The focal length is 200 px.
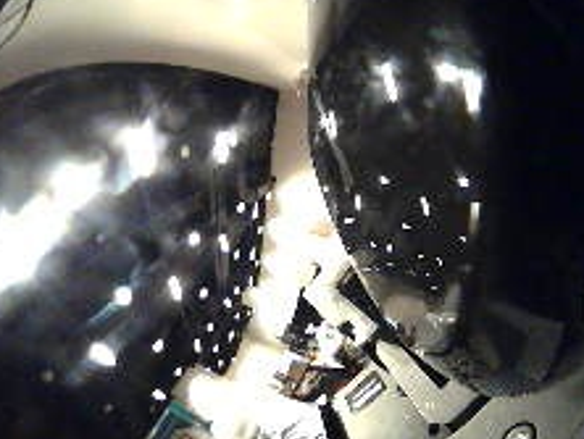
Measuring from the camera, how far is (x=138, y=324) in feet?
9.16

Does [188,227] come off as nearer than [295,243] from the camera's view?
Yes

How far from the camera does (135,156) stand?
221.9cm

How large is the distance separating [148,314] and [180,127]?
11.647 ft

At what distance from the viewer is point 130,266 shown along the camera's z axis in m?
2.55

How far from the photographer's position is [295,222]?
232.71 inches

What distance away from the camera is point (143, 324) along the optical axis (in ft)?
9.57

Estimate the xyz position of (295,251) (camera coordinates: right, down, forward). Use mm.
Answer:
(132, 977, 6186)

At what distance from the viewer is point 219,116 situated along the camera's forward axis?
3.67 metres

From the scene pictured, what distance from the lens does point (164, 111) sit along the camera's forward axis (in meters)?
2.56

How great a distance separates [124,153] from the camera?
2063mm

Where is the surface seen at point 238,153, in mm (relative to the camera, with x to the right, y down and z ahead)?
(-1221, -1558, 4494)

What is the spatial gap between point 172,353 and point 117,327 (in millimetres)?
2025

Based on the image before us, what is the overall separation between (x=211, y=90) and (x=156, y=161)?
1721 millimetres

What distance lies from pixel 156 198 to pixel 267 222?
3.88 metres

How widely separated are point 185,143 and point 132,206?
4.589ft

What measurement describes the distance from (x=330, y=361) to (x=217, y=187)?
12.660 ft

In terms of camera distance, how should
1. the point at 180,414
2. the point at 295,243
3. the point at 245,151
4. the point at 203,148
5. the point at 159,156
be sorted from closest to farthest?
the point at 180,414 → the point at 159,156 → the point at 203,148 → the point at 245,151 → the point at 295,243

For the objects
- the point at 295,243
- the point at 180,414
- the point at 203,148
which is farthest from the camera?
the point at 295,243

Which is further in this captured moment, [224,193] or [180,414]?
[224,193]

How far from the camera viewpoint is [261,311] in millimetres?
6818

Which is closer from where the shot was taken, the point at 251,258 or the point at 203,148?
the point at 203,148

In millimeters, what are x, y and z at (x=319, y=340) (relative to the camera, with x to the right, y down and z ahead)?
(262, 1048, 1545)
